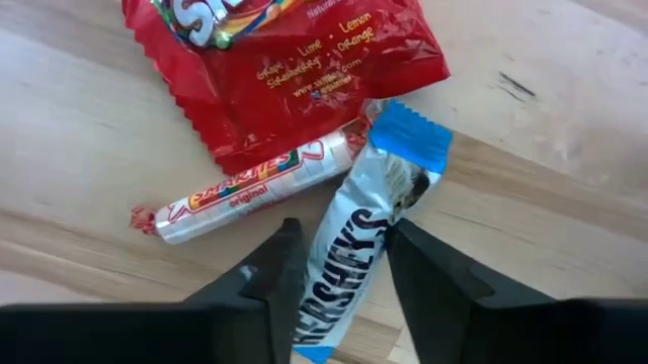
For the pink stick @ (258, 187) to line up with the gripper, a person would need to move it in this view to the right.
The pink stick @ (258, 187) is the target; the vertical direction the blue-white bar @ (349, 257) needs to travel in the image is up.
